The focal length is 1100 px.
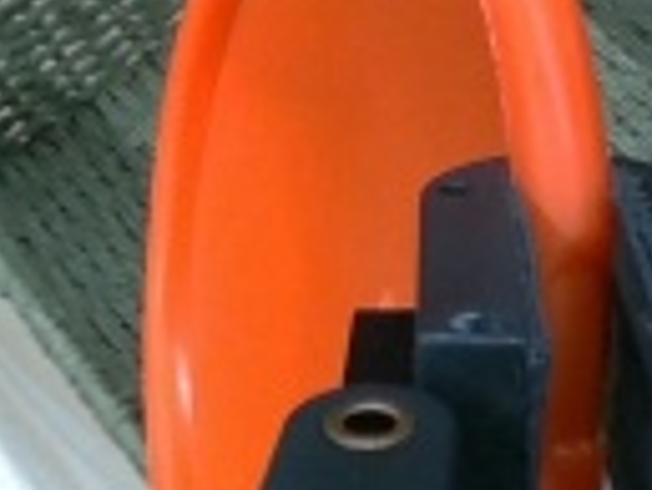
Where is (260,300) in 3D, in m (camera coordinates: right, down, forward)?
(-0.013, 0.011, 0.237)

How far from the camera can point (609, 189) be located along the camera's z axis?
0.312ft

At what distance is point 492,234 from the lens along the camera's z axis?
3.54 inches

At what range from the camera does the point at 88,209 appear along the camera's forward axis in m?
0.435

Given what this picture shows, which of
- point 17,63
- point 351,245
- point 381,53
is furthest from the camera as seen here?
point 17,63

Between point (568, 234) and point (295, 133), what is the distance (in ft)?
0.446

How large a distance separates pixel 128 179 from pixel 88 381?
0.573 ft

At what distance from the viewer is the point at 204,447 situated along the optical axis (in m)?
0.250

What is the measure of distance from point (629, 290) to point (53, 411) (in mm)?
344

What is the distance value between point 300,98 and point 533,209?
0.131 m

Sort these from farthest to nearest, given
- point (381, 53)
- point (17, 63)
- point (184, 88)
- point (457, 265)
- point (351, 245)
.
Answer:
point (17, 63) → point (184, 88) → point (351, 245) → point (381, 53) → point (457, 265)

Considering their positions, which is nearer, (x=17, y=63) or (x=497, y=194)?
(x=497, y=194)

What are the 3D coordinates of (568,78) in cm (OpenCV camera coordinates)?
(2.2, -1.5, 9.6)

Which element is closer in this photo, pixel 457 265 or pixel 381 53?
pixel 457 265

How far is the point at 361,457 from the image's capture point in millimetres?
69

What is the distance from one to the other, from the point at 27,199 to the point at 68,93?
0.146 feet

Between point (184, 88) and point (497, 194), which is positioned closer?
point (497, 194)

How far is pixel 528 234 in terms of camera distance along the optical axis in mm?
90

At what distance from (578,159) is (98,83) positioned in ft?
1.243

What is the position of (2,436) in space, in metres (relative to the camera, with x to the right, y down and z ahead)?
(-0.112, 0.067, 0.405)

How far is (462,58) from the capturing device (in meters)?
0.170

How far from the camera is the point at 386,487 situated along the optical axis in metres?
0.067

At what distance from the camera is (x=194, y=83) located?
0.242 meters
